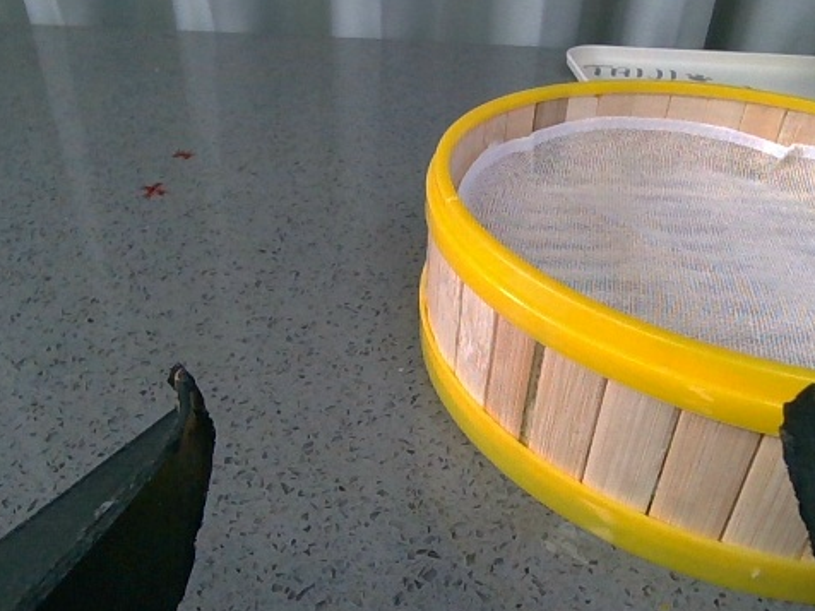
Query: Up or down in my own frame, to aim at the yellow-rimmed steamer basket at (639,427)?
Result: down
Query: Determine whether the yellow-rimmed steamer basket is positioned to the right of the gripper in the frame. Write 1 for yes and 0 for no.
Result: 1
Query: How far forward along the gripper's axis does the yellow-rimmed steamer basket sit relative to the gripper's fingertips (cm)?
Result: 4.6cm
